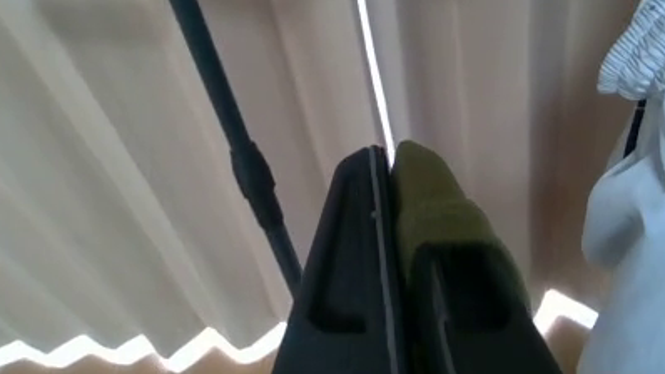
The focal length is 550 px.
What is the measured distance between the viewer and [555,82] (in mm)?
747

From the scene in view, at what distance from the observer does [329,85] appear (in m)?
0.781

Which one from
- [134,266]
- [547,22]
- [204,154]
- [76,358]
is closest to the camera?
[547,22]

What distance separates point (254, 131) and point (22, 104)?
369mm

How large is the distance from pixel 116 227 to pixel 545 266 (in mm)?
835

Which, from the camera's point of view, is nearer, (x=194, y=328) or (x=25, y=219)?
(x=25, y=219)

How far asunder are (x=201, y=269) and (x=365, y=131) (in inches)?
18.88

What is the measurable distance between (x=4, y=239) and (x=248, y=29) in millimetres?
746

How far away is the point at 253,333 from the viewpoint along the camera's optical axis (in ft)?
4.289

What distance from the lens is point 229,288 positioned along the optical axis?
116.2cm

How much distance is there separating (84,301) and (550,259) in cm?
102.7

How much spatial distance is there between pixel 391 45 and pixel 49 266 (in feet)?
2.946

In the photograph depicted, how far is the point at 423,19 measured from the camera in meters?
0.698

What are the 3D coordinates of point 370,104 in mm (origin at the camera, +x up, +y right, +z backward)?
(119, 54, -788)

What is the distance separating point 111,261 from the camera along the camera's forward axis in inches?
45.22

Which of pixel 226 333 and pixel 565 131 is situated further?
pixel 226 333

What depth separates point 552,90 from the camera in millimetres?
758

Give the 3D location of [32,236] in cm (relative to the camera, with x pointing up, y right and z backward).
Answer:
(-9.9, -59.9, -110.3)

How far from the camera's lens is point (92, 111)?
0.822 m

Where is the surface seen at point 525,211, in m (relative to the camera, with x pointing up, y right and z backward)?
(-0.042, 0.334, -0.938)

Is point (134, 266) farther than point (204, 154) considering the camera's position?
Yes

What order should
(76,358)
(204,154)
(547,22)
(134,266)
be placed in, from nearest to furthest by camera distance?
(547,22), (204,154), (134,266), (76,358)

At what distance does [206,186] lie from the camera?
3.138 ft
